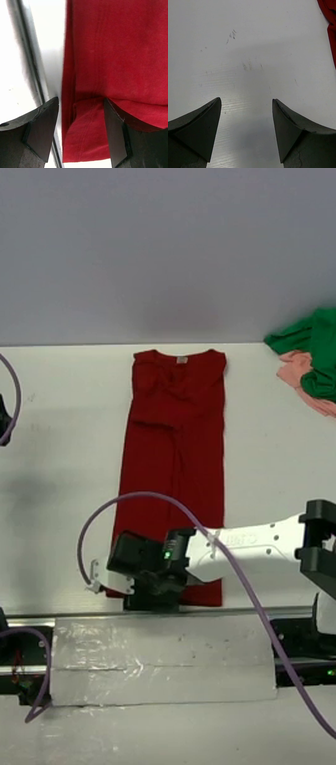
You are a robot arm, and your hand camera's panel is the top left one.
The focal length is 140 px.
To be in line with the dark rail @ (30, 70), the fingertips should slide 0.045 meters left.
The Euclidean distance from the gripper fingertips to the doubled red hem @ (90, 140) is 0.064 meters.
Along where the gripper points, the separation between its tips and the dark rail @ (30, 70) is 0.008 meters.
